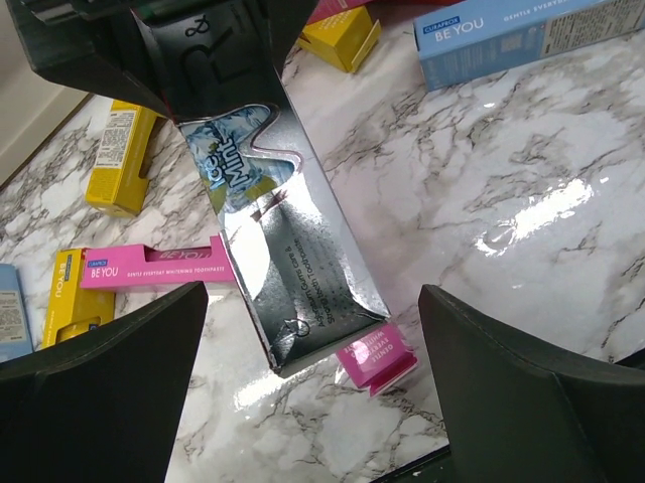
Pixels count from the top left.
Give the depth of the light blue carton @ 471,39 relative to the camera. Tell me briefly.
The light blue carton @ 471,39 sits about 0.238m away.
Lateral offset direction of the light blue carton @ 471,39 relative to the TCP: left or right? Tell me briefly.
I'm going with right.
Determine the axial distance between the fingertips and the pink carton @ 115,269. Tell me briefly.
Looks like 0.101m.
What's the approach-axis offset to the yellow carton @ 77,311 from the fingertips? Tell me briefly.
Approximately 0.081m.
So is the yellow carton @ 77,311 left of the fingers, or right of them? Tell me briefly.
That's left.
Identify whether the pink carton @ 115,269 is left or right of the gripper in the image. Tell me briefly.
Left, no doubt.
